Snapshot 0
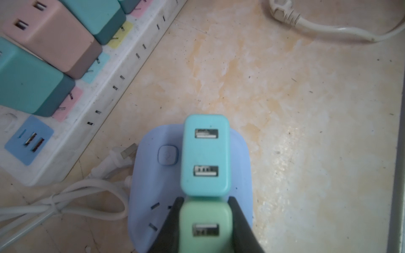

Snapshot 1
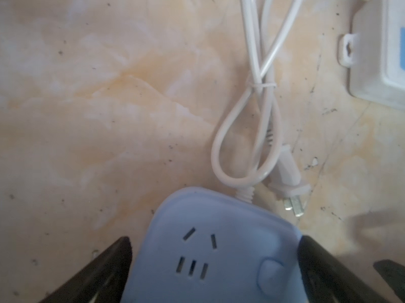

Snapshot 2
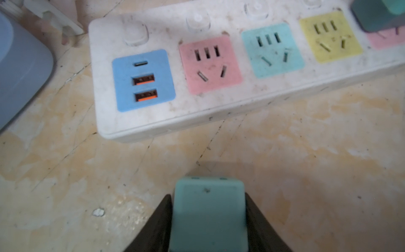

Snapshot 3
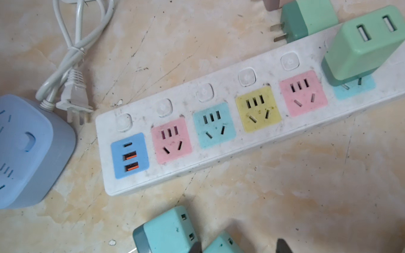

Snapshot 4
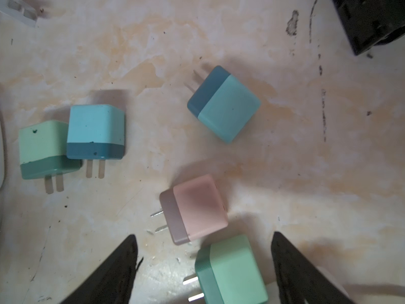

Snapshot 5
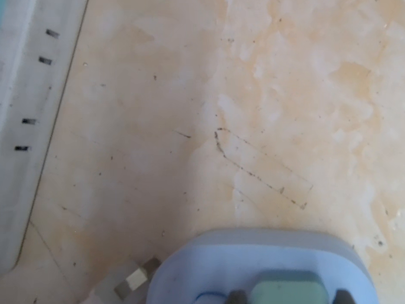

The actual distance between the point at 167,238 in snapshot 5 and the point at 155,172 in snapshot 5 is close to 3.3 centimeters.
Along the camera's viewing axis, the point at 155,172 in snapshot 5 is 16.8 centimeters out.
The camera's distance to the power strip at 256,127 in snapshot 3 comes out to 17.1 centimeters.
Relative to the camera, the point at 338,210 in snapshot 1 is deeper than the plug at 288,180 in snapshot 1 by 3.2 centimeters.
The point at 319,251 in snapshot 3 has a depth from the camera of 15.7 centimeters.
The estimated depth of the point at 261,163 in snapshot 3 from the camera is 19.1 centimeters.
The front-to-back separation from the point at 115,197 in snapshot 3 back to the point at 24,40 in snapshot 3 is 9.8 centimeters.
